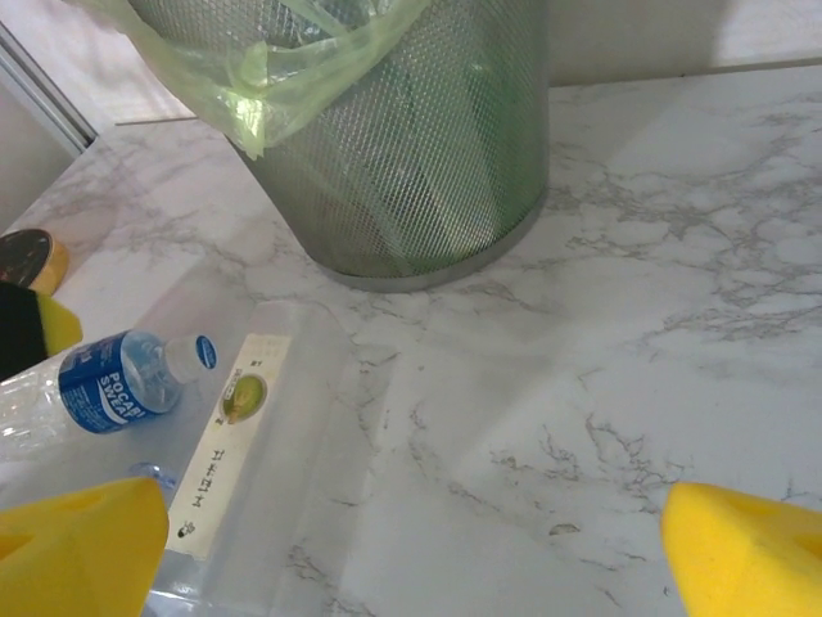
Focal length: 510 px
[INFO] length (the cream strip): 12.1cm
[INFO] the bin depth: 27.1cm
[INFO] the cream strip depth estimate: 26.6cm
